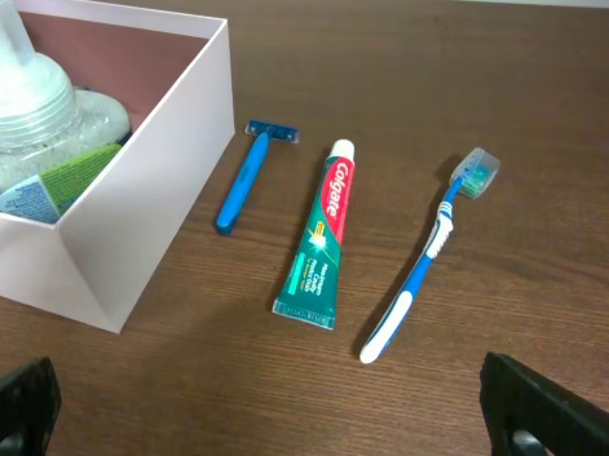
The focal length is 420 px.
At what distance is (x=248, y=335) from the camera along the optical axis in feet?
0.751

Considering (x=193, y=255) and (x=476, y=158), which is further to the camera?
(x=476, y=158)

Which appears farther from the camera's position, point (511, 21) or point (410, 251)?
point (511, 21)

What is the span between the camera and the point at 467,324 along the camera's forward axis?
0.245 m

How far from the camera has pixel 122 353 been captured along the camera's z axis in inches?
8.49

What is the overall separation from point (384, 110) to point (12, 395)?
0.353 meters

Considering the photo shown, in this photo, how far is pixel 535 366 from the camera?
0.232 meters

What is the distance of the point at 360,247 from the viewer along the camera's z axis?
10.82 inches

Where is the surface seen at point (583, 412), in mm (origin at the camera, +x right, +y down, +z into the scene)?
(44, 30, 72)

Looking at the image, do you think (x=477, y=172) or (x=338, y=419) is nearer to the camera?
(x=338, y=419)

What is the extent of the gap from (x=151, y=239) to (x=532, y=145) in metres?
0.303

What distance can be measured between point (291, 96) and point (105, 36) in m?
0.163

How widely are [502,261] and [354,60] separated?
0.256 meters

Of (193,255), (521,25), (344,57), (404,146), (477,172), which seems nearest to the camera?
(193,255)

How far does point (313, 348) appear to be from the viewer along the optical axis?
228mm

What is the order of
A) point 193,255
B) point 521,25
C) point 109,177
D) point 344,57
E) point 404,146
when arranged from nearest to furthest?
point 109,177 → point 193,255 → point 404,146 → point 344,57 → point 521,25

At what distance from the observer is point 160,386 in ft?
0.678

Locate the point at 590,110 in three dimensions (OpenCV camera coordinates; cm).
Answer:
(24.7, -10.3, 39.2)

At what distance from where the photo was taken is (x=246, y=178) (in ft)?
0.962

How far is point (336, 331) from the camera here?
235 millimetres

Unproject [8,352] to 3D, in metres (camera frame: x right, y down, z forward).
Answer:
(-0.160, 0.067, 0.209)

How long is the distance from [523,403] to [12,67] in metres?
0.274

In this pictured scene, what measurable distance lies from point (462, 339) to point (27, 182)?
0.843ft
